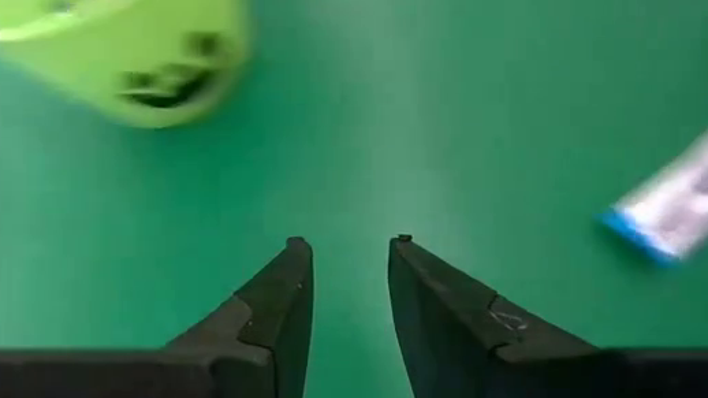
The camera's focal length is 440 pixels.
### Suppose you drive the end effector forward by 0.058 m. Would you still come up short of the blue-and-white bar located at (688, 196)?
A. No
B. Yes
B

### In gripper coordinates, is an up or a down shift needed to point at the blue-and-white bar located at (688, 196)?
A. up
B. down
B

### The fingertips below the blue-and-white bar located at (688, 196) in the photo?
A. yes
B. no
A

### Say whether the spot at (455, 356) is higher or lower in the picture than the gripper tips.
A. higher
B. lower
B

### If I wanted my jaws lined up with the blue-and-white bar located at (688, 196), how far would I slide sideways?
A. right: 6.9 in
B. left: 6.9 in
A

